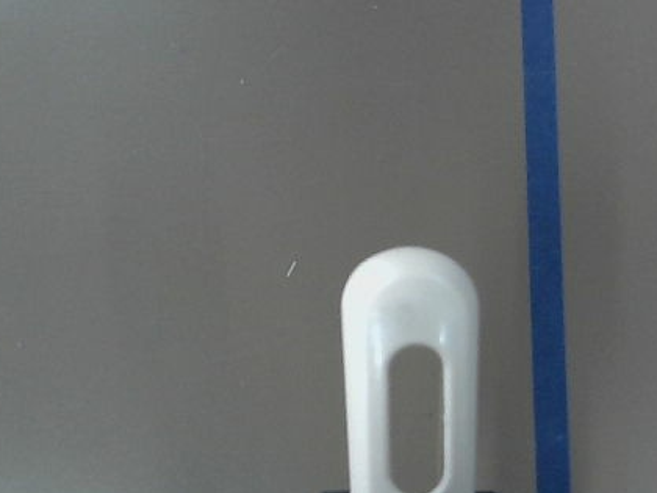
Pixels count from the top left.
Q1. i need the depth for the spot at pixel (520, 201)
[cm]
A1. Depth: 21.7 cm.

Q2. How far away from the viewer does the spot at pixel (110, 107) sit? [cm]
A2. Somewhere near 22.8 cm.

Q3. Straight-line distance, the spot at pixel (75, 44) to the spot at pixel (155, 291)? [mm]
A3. Straight line: 81 mm.

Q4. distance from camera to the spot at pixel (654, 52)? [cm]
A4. It's roughly 22.0 cm from the lens.

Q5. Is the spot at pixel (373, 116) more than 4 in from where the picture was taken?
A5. Yep.

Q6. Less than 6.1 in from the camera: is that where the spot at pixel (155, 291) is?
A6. Nope.

